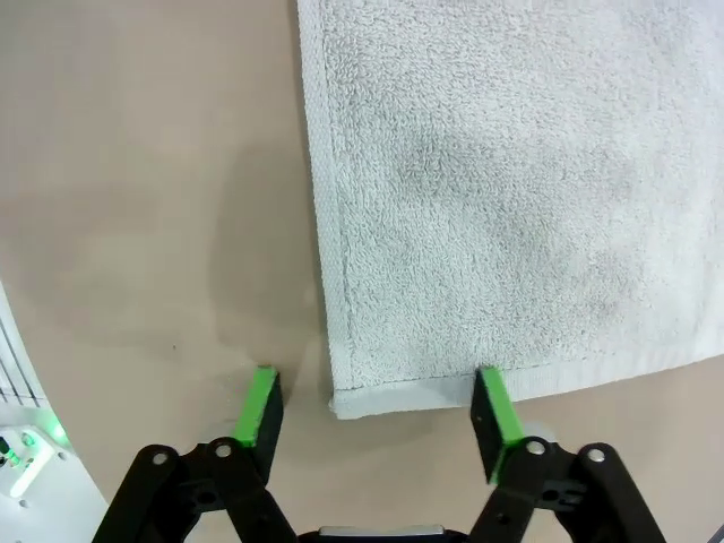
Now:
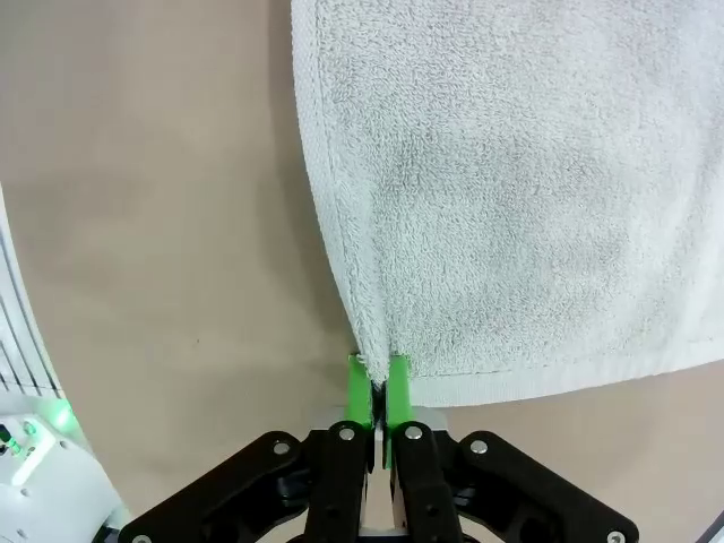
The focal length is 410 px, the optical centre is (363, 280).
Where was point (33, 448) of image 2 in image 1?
[31, 459]
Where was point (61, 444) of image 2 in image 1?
[59, 455]
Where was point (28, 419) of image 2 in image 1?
[27, 430]
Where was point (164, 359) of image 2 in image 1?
[144, 373]
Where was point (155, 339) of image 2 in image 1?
[134, 354]
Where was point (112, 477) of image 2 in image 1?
[102, 490]
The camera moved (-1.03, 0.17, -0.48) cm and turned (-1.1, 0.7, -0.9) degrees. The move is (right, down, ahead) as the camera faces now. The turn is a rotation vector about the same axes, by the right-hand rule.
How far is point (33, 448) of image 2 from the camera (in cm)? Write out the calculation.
Same point in image 1: (31, 459)
Lens distortion: too large to triangulate
Depth ≈ 30.0 cm
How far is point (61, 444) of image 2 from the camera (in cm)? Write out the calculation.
Same point in image 1: (59, 455)
Lens distortion: too large to triangulate
Depth ≈ 32.3 cm
